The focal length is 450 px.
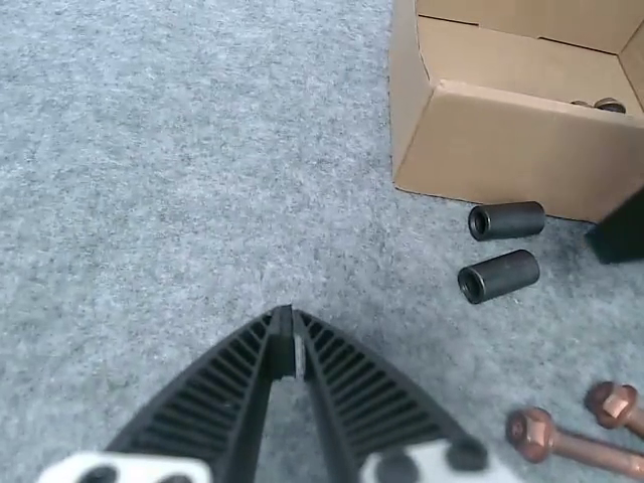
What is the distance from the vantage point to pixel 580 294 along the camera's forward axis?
0.228 metres

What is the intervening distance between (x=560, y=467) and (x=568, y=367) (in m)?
0.044

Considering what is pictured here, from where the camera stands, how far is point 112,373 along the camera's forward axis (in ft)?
0.565

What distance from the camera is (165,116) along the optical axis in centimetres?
25.0

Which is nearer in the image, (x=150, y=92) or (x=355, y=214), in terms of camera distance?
(x=355, y=214)

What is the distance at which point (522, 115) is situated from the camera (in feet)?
0.655

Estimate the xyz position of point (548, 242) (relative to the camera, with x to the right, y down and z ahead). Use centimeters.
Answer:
(12.2, 0.0, 24.4)

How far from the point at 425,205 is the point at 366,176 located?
35 millimetres

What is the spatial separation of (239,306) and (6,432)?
9.2cm

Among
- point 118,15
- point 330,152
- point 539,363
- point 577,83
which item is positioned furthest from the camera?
point 577,83

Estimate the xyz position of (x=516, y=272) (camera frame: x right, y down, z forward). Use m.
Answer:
(0.090, 0.014, 0.210)

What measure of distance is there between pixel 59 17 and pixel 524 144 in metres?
0.285

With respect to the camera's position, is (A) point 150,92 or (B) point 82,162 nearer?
(B) point 82,162

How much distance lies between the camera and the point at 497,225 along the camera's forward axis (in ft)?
0.742

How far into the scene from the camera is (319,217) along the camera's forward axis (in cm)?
22.9

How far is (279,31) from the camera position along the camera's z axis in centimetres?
31.4

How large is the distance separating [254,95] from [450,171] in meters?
0.125

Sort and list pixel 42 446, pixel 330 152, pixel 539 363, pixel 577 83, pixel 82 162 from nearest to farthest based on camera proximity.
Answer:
1. pixel 42 446
2. pixel 539 363
3. pixel 82 162
4. pixel 330 152
5. pixel 577 83

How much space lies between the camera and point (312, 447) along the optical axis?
0.170m

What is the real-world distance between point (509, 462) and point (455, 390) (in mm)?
32

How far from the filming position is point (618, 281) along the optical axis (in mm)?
237

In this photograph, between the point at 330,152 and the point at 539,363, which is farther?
the point at 330,152

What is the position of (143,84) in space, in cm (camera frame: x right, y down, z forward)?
(-10.2, -9.0, 26.2)
